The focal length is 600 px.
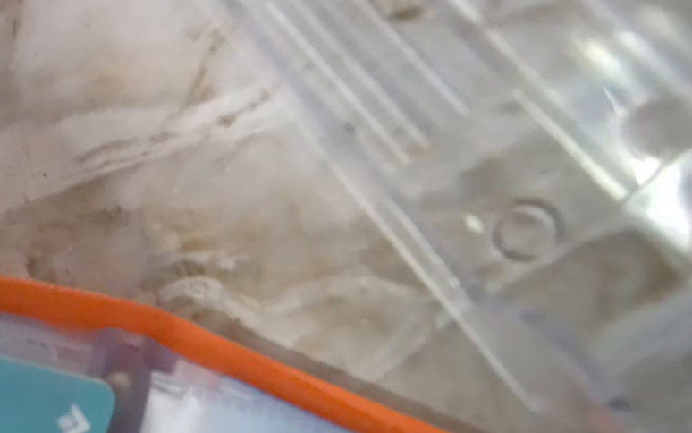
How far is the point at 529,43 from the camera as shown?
3.55 inches

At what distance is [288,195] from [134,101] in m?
0.031

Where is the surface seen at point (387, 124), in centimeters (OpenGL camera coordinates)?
(0.4, 1.1, -9.2)

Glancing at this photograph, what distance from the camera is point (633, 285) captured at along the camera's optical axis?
86mm

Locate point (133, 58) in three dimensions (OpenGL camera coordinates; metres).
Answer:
(-0.035, 0.025, -0.099)

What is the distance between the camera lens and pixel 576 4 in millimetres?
90

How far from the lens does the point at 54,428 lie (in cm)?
7.2

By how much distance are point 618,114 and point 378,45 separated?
2.9 cm

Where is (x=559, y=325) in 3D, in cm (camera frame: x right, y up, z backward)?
(2.5, -1.3, -8.7)

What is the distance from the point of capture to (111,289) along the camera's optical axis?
3.81 inches

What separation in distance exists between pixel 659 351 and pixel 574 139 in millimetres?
25

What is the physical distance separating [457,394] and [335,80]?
44mm

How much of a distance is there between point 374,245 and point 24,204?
0.205 feet

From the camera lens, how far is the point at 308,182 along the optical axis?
93 mm

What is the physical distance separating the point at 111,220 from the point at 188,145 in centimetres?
1.8

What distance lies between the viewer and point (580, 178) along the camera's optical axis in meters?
0.088

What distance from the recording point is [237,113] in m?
0.096

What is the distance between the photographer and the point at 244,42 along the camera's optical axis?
0.316 ft
